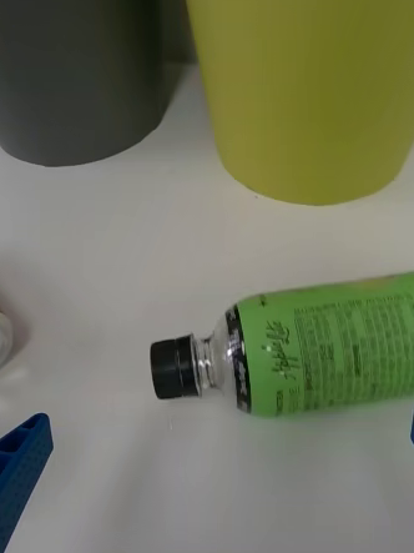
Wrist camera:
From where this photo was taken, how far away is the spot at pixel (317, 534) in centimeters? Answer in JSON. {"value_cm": 22.4}
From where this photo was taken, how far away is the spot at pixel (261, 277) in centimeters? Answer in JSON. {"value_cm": 31.5}
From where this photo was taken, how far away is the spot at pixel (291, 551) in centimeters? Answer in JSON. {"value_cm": 22.1}
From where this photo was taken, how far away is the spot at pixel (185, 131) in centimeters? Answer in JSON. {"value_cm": 41.1}
